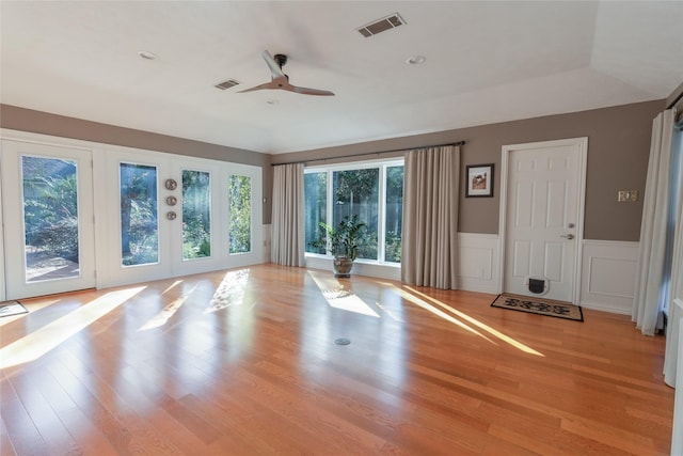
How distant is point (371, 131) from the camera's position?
5.79 meters

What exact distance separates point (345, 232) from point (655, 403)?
16.0ft

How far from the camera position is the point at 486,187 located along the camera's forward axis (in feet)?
16.3

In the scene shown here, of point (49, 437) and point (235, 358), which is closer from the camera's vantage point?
point (49, 437)

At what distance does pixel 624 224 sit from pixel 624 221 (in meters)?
0.04

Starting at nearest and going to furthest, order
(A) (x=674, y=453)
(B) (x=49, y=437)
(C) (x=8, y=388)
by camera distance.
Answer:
(A) (x=674, y=453) < (B) (x=49, y=437) < (C) (x=8, y=388)

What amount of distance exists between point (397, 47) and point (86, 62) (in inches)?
129

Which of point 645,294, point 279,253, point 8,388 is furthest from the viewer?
point 279,253

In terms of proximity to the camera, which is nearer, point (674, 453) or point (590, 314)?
point (674, 453)

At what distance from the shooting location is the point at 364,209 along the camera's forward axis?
6.45m

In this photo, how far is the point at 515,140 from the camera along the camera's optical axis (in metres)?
4.70

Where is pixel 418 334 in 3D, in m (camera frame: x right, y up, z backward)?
(0.80, -1.11, -3.36)

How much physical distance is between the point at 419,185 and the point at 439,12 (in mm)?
3083

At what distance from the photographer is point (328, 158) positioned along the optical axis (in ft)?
22.1

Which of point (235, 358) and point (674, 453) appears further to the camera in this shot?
point (235, 358)

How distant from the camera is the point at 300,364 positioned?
2707 millimetres

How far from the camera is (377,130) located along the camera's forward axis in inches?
225

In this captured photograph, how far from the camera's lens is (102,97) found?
4.46 m

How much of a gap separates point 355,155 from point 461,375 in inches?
182

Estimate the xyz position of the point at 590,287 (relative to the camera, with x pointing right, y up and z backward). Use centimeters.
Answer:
(326, -78, -423)

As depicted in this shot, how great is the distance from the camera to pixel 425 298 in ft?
15.5

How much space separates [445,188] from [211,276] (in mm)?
4519

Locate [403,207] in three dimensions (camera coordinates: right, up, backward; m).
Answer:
(1.09, 0.36, -5.67)
